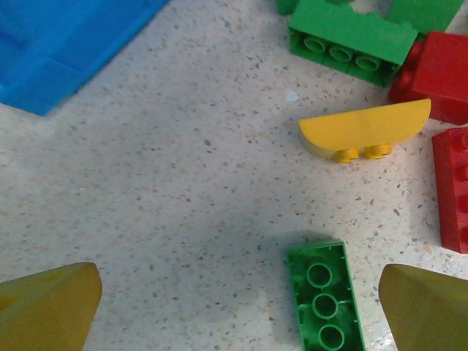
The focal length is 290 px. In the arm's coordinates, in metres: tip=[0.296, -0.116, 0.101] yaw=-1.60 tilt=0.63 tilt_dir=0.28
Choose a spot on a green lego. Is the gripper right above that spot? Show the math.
Green lego: pixel (319, 270)
Where the gripper would land: (269, 246)
Offset right in the image ≈ 0.029 m
Offset up in the image ≈ -0.011 m
Image right, in the arm's axes = (cos(yaw), sin(yaw)) = (cos(-1.60), sin(-1.60)) = (-0.029, -1.000)
Image up, in the arm's axes = (-sin(yaw), cos(yaw)) = (1.000, -0.029)
Move = offset right × image right + offset up × image up = 0.029 × (-0.029, -1.000) + (-0.011) × (1.000, -0.029) = (-0.012, -0.029) m
Goal = tip + move = (0.296, -0.116) + (-0.012, -0.029) = (0.284, -0.145) m
Distance to move = √((-0.012)² + (-0.029)²) = 0.031 m
Lined up (within 0.02 m)? 0.031 ≥ 0.02, so no
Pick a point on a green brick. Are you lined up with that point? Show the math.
Green brick: pixel (428, 14)
Where the gripper would land: (269, 246)
Offset right in the image ≈ 0.090 m
Offset up in the image ≈ 0.128 m
Image right, in the arm's axes = (cos(yaw), sin(yaw)) = (cos(-1.60), sin(-1.60)) = (-0.029, -1.000)
Image up, in the arm's axes = (-sin(yaw), cos(yaw)) = (1.000, -0.029)
Move = offset right × image right + offset up × image up = 0.090 × (-0.029, -1.000) + 0.128 × (1.000, -0.029) = (0.125, -0.094) m
Goal = tip + move = (0.296, -0.116) + (0.125, -0.094) = (0.421, -0.210) m
Distance to move = √(0.125² + (-0.094)²) = 0.156 m
Lined up (within 0.02 m)? 0.156 ≥ 0.02, so no
